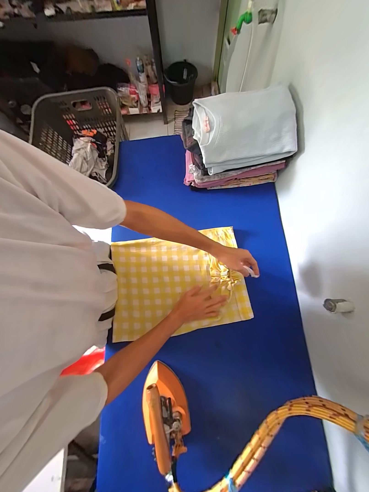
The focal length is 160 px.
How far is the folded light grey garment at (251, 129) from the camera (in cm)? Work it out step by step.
Opposite edges: (193, 137), (296, 116)
True size ≈ 33.7 cm
Apparent size = √((296 - 193)² + (137 - 116)²) = 105 px
Distance from the camera = focal length × true size / apparent size = 160 × 33.7 / 105 = 51.4 cm
